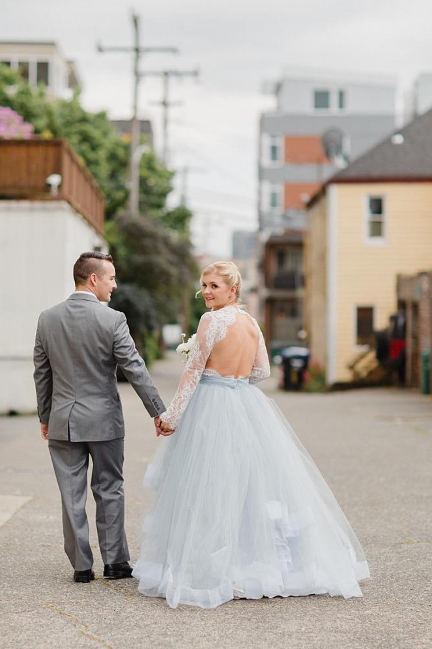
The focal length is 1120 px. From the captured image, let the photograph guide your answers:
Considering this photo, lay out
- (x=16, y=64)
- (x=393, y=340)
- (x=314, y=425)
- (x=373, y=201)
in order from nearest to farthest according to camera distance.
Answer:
1. (x=314, y=425)
2. (x=393, y=340)
3. (x=373, y=201)
4. (x=16, y=64)

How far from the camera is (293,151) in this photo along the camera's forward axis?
62852 millimetres

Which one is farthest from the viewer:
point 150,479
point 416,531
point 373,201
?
point 373,201

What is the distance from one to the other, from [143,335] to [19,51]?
2253cm

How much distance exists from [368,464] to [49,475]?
365cm

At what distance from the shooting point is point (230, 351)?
6.45 m

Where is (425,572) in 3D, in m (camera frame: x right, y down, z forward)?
(1.28, 1.52, 6.85)

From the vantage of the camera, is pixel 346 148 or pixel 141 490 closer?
pixel 141 490

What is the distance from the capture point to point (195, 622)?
18.4 feet

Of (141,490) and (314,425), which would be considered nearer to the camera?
(141,490)

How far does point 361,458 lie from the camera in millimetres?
13229

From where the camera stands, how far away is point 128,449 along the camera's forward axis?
46.6ft

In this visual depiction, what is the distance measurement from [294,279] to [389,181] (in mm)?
25026

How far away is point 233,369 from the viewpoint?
648 centimetres

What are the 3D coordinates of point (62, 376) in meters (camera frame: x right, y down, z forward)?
(-0.90, 0.30, 6.51)

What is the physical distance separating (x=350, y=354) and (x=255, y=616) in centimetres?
2901

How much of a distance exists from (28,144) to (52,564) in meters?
12.6

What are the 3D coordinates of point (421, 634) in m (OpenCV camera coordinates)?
(0.99, 1.50, 5.41)

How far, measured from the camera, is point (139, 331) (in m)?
36.4

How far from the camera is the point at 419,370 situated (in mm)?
28181

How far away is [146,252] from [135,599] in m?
31.4

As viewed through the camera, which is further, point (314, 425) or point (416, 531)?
point (314, 425)

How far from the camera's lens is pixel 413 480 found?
37.2ft
